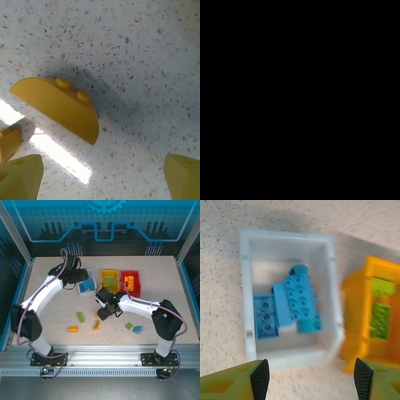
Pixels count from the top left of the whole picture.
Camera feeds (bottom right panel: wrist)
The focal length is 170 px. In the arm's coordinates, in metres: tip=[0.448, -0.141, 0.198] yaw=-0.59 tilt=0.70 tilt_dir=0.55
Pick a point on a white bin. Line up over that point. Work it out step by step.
White bin: at (332, 288)
Going straight down, the gripper lands at: (272, 345)
Gap right in the picture ~ 0.067 m
Gap up in the picture ~ 0.078 m
Picture right, in the arm's axes = (cos(yaw), sin(yaw)) = (cos(-0.59), sin(-0.59)) = (0.831, -0.556)
Picture up, in the arm's axes = (-sin(yaw), cos(yaw)) = (0.556, 0.831)
Move = gap right * picture right + gap up * picture up = 0.067 * (0.831, -0.556) + 0.078 * (0.556, 0.831) = (0.099, 0.028) m
New position = tip + move = (0.448, -0.141) + (0.099, 0.028) = (0.547, -0.113) m
Distance to move = sqrt(0.099**2 + 0.028**2) = 0.103 m
Lined up to begin with (within 0.02 m)? 0.103 >= 0.02, so no
